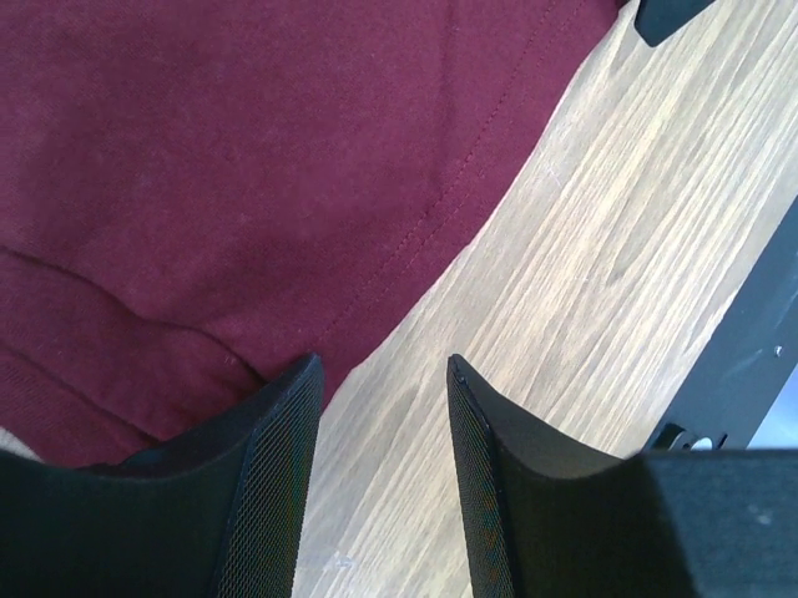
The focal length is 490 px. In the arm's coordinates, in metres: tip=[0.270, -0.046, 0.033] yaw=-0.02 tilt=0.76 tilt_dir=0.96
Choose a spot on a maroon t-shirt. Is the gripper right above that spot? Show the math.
Maroon t-shirt: at (242, 181)
Spot straight below the gripper: (371, 350)
Offset right in the image ≈ -0.037 m
Offset up in the image ≈ 0.053 m
Image right, in the arm's axes = (cos(yaw), sin(yaw)) = (cos(-0.02), sin(-0.02)) = (1.000, -0.020)
Image up, in the arm's axes = (-sin(yaw), cos(yaw)) = (0.020, 1.000)
Move = offset right × image right + offset up × image up = -0.037 × (1.000, -0.020) + 0.053 × (0.020, 1.000) = (-0.036, 0.054) m
New position = tip + move = (0.270, -0.046) + (-0.036, 0.054) = (0.234, 0.008) m
Distance to move = √((-0.036)² + 0.054²) = 0.065 m
Lined up (within 0.02 m)? 0.065 ≥ 0.02, so no
